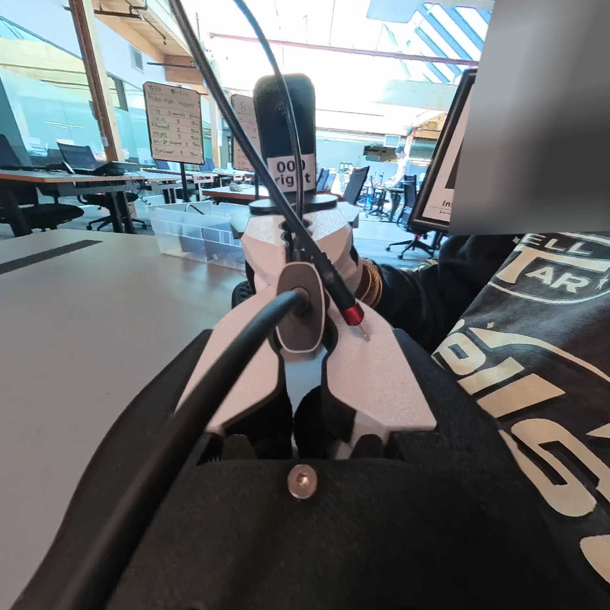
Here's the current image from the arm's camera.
Depth estimate for the spot at 179,248, please.
A) 0.557 metres
B) 0.276 metres
-> A
Depth to the spot at 379,260, please.
A) 1.614 metres
B) 13.103 metres
C) 3.244 metres
D) 6.520 metres
-> C
Quick check: how far is the spot at 548,368 from the spot at 388,37?
A) 11.594 metres
B) 6.522 metres
C) 3.669 metres
-> B
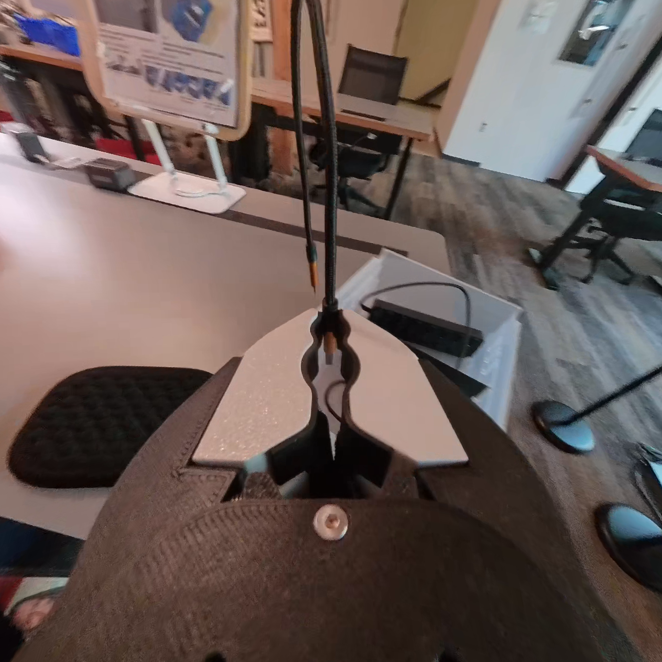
Depth estimate for the spot at 402,388, please.
A) 0.084 metres
B) 0.181 metres
C) 0.390 metres
-> A
Depth to the spot at 564,226, please.
A) 1.451 metres
B) 2.914 metres
C) 0.723 metres
-> B
Quick check: how far is the spot at 564,226 from the spot at 328,152?
A) 1.448 metres
B) 2.365 metres
C) 6.306 metres
D) 3.862 metres
-> D
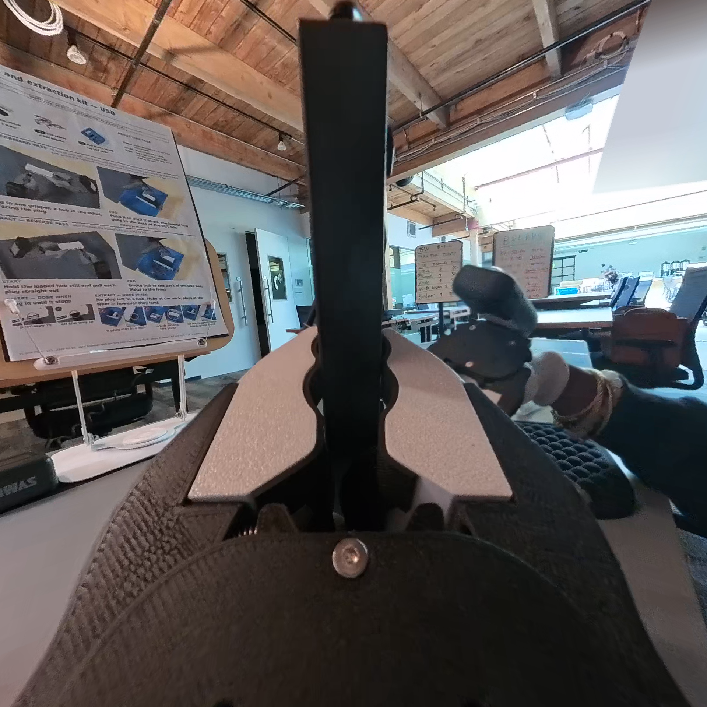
Depth estimate for the spot at 620,44, please.
A) 2.906 metres
B) 1.640 metres
C) 0.925 metres
-> A
Depth to the spot at 11,682, please.
A) 0.317 metres
B) 0.170 metres
C) 0.049 metres
D) 0.091 metres
-> B
Quick check: how far is the spot at 500,11 from the spot at 551,239?
A) 5.749 metres
B) 1.515 metres
C) 0.778 metres
D) 2.951 metres
-> D
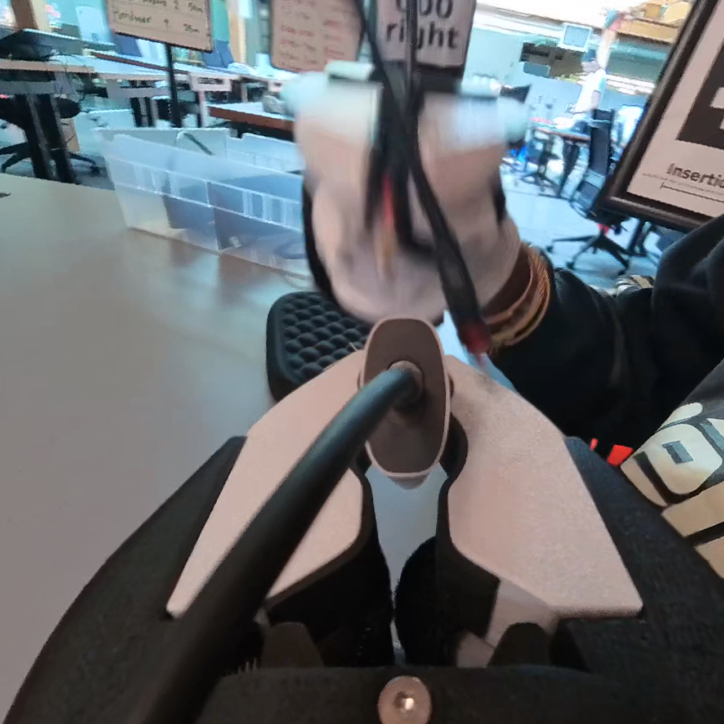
Depth estimate for the spot at 282,133, please.
A) 1.085 metres
B) 4.220 metres
C) 1.706 metres
D) 2.683 metres
-> C
Depth to the spot at 533,518, please.
A) 0.071 metres
B) 0.136 metres
-> A
Quick check: how far is the spot at 224,222 from the spot at 533,518?
A) 0.508 metres
B) 1.007 metres
-> A
